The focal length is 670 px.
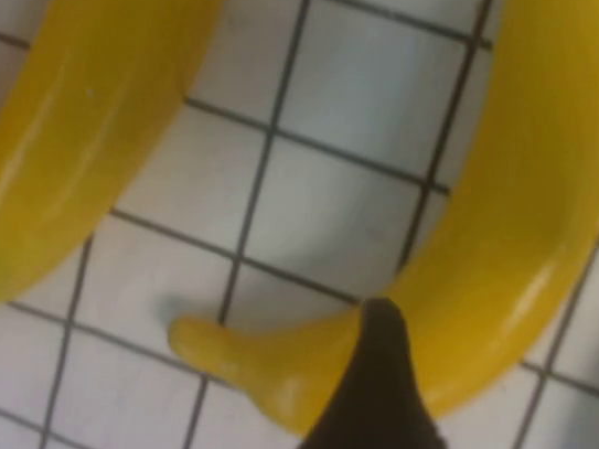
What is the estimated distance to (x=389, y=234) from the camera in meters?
0.204

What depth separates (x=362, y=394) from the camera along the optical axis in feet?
0.270

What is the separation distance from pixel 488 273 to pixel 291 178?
0.224 feet

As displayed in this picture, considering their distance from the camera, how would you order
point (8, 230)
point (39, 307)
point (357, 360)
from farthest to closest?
point (39, 307) > point (8, 230) > point (357, 360)

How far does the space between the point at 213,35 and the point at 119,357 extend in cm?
11.4

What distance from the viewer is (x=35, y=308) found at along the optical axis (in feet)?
0.772

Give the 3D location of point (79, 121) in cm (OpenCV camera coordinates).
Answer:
(-5.8, -2.7, 17.9)

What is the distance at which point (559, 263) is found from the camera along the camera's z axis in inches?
6.65

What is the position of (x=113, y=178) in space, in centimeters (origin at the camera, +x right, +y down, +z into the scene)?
(-5.3, -1.3, 19.1)

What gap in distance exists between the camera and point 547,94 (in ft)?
0.533

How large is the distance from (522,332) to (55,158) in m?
0.132

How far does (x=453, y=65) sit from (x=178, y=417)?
0.146 meters

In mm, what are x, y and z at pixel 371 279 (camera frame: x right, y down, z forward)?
(23, 17, 210)

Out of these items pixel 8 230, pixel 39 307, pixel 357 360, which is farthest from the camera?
pixel 39 307

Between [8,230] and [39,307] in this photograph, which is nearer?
[8,230]

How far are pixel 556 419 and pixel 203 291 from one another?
4.60 inches

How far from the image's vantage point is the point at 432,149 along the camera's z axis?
0.197m

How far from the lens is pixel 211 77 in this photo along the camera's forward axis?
0.680 ft

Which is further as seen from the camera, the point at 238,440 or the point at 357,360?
the point at 238,440

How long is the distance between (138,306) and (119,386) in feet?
0.104

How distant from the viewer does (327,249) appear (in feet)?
0.688

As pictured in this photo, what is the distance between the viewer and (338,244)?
0.209 m
